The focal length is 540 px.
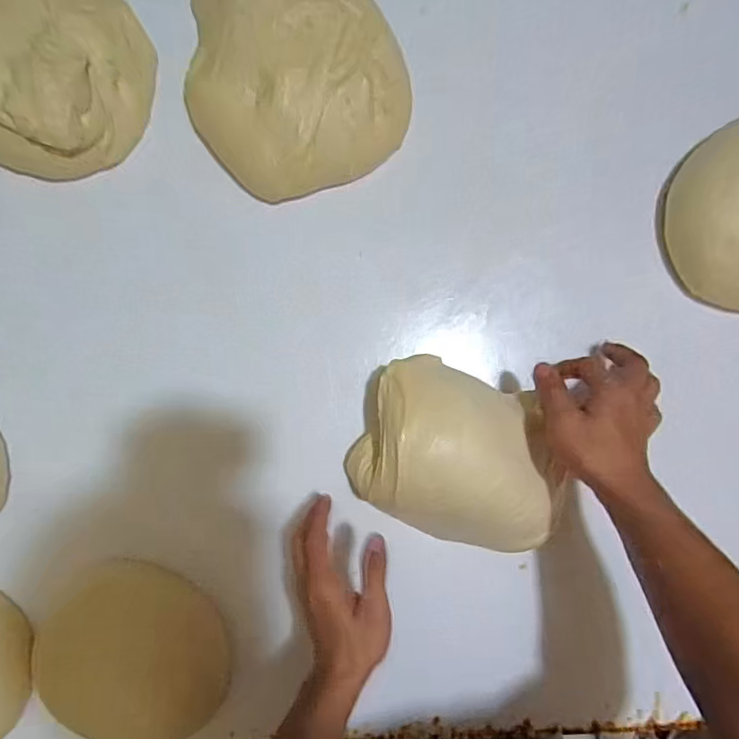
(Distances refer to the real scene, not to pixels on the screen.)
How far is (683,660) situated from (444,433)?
0.810 ft

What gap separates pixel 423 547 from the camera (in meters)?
0.585

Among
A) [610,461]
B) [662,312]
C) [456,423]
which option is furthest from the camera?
[662,312]

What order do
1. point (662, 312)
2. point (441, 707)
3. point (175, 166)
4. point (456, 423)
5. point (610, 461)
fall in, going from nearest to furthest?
point (610, 461) < point (456, 423) < point (441, 707) < point (662, 312) < point (175, 166)

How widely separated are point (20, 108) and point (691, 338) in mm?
668

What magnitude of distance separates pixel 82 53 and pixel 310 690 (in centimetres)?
57.8

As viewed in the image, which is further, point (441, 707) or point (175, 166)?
point (175, 166)

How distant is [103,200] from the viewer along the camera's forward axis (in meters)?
0.722

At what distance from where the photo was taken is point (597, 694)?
21.33 inches

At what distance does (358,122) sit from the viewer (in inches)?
20.80

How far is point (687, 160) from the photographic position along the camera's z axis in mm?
564

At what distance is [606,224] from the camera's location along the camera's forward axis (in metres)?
0.579

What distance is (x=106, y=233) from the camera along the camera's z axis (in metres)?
0.734

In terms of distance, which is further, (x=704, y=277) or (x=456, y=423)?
(x=704, y=277)

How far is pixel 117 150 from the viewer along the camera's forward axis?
0.544 metres

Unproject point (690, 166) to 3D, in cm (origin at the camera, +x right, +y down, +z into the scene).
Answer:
(30.2, -18.3, 55.7)

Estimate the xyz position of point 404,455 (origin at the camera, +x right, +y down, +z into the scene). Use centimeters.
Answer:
(3.0, 8.1, 47.2)

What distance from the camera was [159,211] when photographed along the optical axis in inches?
29.87

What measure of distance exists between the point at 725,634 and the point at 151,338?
747mm

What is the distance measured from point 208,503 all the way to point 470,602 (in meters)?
0.305

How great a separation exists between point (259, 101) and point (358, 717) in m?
0.615

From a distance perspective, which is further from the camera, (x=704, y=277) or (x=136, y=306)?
(x=136, y=306)

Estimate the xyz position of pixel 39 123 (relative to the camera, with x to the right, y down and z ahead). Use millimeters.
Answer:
(-286, -205, 499)
